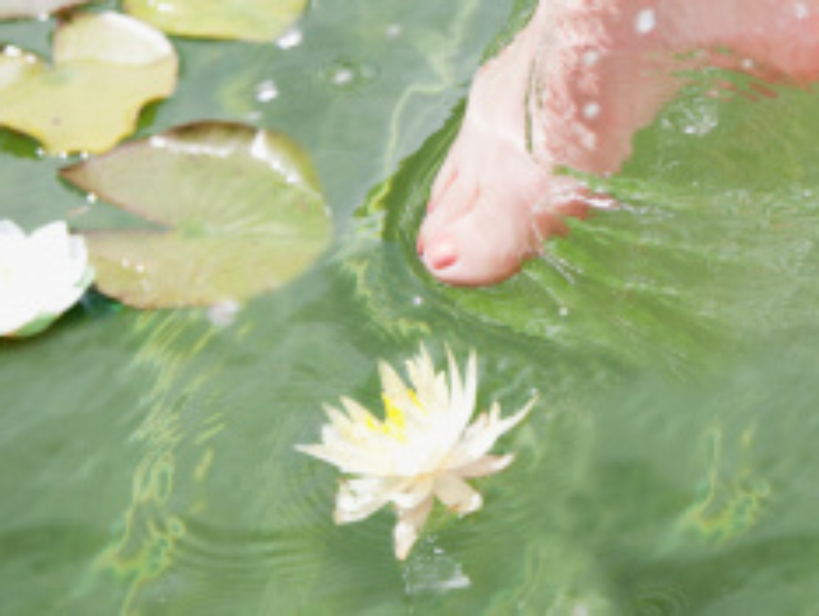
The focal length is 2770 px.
the white flower located at [414, 446]_width: 90 millimeters
the white flower located at [414, 446] depth from viewpoint: 1087 millimeters
